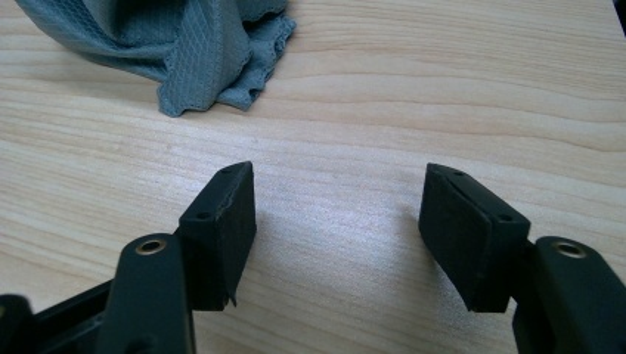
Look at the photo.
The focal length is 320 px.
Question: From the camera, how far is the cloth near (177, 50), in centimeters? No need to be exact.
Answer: Around 12 cm.

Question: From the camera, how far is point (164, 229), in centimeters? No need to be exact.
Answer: Around 11 cm.

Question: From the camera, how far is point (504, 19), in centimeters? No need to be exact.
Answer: Around 16 cm.

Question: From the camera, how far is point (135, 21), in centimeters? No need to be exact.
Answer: Around 13 cm.

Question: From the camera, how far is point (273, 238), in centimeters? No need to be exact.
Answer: Around 11 cm.

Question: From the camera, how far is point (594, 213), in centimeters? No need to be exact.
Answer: Around 11 cm.

